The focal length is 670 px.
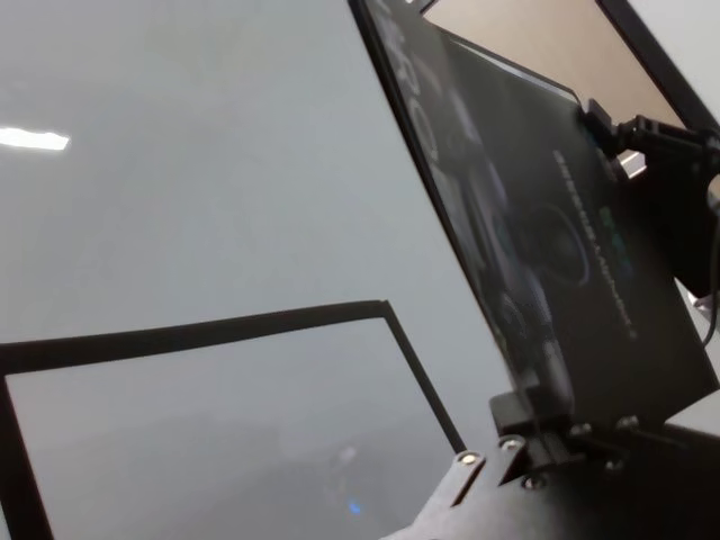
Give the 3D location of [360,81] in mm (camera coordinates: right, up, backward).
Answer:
(-8, 209, -705)

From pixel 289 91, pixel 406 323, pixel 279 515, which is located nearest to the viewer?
pixel 279 515

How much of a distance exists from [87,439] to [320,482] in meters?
0.13

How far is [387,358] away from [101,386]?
0.22 m

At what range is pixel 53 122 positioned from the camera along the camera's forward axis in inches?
15.44

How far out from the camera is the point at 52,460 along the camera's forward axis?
0.955ft

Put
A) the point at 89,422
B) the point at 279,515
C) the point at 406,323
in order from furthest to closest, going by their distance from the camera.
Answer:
the point at 406,323 → the point at 279,515 → the point at 89,422

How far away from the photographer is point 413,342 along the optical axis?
0.53m

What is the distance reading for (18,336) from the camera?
31.0cm

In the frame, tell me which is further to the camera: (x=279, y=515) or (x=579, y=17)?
(x=579, y=17)

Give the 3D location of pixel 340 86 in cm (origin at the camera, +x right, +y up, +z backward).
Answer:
(-2.8, 19.4, -66.9)

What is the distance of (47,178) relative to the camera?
0.37 m

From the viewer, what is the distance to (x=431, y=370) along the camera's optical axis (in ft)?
1.72

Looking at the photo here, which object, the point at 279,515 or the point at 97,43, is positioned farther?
the point at 97,43

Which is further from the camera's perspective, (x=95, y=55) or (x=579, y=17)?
(x=579, y=17)

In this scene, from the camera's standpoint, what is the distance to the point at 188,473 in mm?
331

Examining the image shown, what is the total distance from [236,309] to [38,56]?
7.61 inches

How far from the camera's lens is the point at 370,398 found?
454 mm

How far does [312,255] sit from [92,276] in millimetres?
172

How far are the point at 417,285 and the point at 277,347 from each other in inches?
7.51

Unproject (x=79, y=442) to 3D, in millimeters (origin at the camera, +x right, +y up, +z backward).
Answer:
(-128, -71, -303)

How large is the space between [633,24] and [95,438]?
152.7cm

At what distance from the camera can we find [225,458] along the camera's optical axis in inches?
13.78
